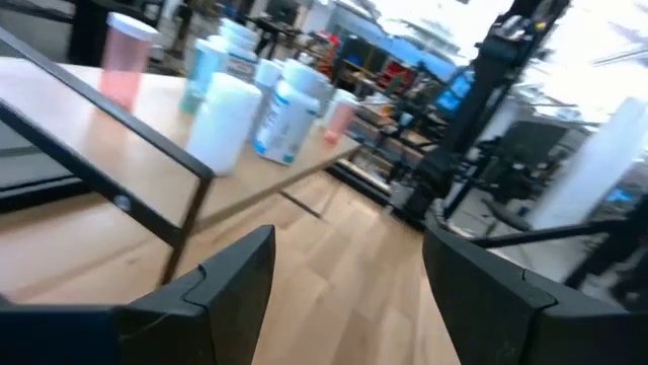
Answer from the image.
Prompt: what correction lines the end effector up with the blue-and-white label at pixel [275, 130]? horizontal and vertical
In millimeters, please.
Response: 53 mm left and 4 mm up.

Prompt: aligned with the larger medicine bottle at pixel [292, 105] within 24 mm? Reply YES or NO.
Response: NO.

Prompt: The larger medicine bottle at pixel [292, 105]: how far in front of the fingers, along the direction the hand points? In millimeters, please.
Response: 179 mm.

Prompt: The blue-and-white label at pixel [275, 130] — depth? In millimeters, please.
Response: 278 mm.

